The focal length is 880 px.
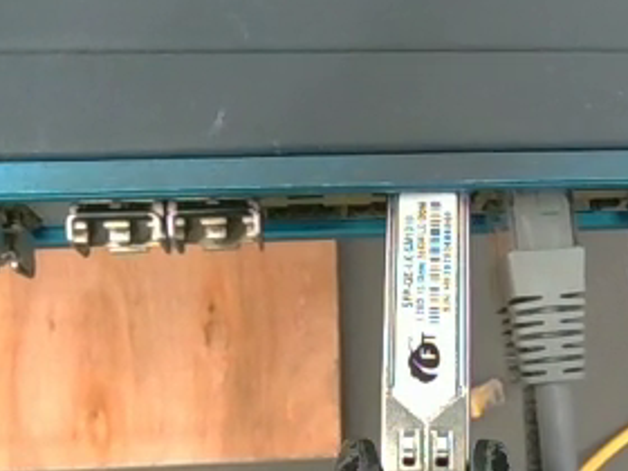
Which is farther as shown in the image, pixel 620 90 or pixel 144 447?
pixel 144 447

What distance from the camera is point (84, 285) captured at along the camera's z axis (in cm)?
42.7

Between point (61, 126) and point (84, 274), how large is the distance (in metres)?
0.30

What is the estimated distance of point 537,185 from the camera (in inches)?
5.33

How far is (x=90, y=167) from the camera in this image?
13.4 centimetres

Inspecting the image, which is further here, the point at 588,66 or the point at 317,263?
the point at 317,263

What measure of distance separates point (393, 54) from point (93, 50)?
0.04 m

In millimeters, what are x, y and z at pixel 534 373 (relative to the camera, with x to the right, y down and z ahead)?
(37, 23, 141)

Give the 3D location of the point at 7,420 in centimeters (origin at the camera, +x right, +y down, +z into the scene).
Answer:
(-13.5, 8.4, 41.1)

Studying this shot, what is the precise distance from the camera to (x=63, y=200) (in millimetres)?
139

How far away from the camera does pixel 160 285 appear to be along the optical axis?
425 mm

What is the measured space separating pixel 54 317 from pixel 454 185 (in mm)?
324

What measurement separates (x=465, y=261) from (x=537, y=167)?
0.02 metres

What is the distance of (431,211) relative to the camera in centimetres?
13.8

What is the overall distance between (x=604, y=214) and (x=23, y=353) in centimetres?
32.0

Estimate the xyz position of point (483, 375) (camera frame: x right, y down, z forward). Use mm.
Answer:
(82, 67, 413)

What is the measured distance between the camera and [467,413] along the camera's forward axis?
131 mm

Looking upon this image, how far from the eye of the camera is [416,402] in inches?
5.18

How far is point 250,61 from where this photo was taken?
13.7 cm

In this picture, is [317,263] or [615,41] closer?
[615,41]
